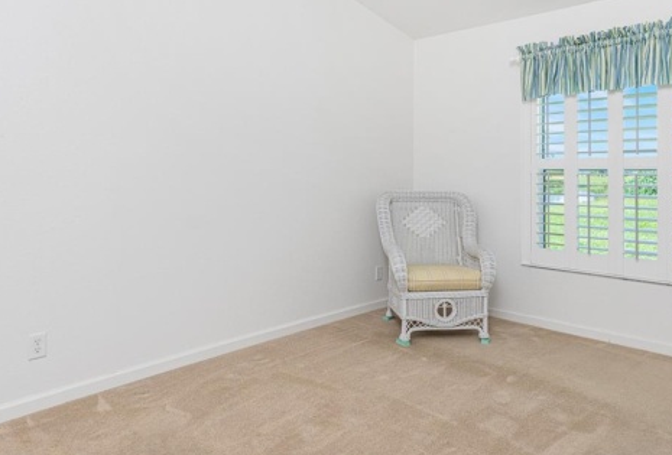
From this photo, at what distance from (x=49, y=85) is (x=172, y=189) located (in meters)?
0.81

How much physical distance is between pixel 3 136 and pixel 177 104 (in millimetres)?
880

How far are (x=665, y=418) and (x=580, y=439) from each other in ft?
1.70

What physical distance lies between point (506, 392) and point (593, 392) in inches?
17.8

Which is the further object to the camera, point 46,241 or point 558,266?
point 558,266

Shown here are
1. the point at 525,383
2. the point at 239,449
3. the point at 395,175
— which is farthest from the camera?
the point at 395,175

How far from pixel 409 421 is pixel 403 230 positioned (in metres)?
1.87

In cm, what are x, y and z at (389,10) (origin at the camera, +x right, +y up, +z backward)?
(44, 177, -410)

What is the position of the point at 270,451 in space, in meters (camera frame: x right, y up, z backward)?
(-0.25, -0.90, -2.27)

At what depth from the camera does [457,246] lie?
161 inches

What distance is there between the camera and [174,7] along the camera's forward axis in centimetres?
303

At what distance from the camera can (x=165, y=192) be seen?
10.2ft

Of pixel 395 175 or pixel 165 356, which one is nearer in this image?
pixel 165 356

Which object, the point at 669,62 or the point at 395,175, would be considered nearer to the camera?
the point at 669,62

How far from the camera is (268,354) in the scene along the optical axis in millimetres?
3418

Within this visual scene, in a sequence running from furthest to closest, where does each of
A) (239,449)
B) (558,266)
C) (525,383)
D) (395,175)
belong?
1. (395,175)
2. (558,266)
3. (525,383)
4. (239,449)

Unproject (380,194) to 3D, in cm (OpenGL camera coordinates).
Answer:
(38, 29, -428)

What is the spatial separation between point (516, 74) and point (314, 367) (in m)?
2.57

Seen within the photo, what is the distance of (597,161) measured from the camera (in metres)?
3.44

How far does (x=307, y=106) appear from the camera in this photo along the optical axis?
378 centimetres

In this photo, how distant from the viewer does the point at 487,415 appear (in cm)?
251

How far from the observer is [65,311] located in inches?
110

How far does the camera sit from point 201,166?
10.6ft
